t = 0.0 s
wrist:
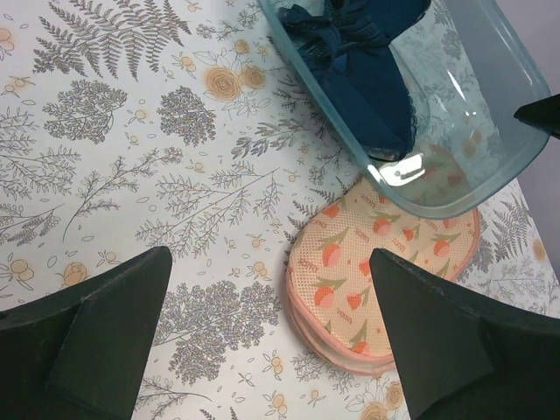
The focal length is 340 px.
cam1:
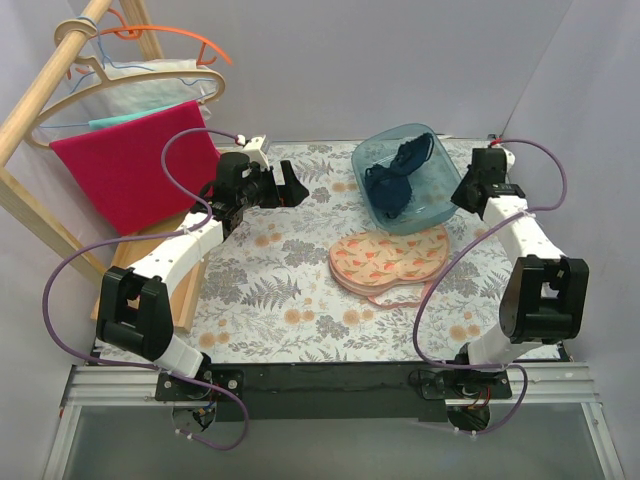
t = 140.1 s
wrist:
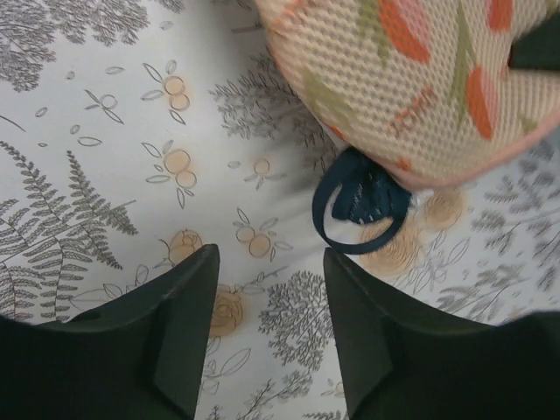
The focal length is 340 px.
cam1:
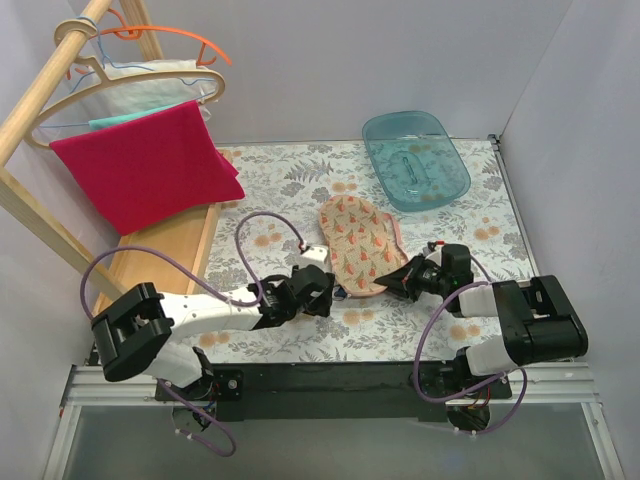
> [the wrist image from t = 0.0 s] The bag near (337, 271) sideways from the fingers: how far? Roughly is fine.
Around 7 cm right.
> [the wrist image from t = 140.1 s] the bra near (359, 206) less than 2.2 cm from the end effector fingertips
no
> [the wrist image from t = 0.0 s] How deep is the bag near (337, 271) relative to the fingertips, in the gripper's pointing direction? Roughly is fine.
About 10 cm.
